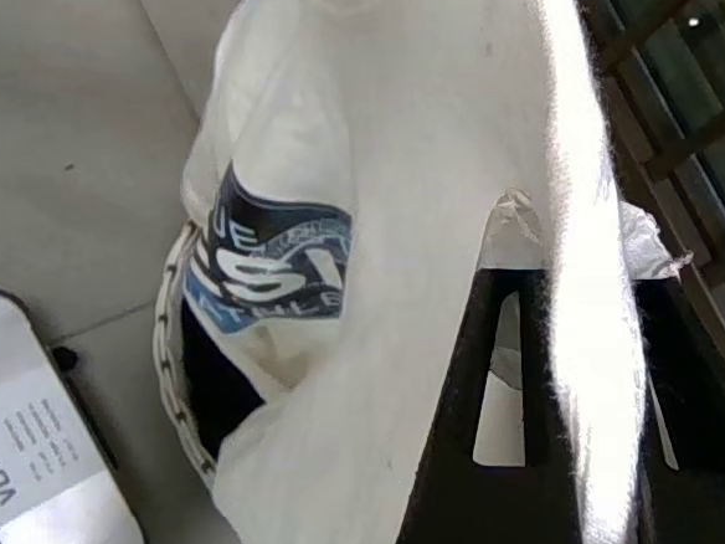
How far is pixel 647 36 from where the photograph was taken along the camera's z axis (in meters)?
0.791

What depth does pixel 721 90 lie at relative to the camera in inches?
29.21

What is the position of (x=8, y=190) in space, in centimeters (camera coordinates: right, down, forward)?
(-39.1, -9.3, 98.3)

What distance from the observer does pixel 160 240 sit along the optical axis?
1008mm

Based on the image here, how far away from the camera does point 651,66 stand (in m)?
0.820

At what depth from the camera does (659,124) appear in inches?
32.89

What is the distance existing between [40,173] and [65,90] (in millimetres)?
112

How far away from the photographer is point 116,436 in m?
0.930

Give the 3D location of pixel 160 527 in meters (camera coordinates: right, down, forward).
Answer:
(-0.208, 0.270, 0.908)

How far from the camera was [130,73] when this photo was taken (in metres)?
1.060

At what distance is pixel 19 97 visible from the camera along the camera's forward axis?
3.343 ft

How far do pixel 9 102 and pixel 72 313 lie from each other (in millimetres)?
266

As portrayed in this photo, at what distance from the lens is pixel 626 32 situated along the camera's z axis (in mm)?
810

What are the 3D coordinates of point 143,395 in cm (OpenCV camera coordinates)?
(-23.6, 13.6, 94.9)
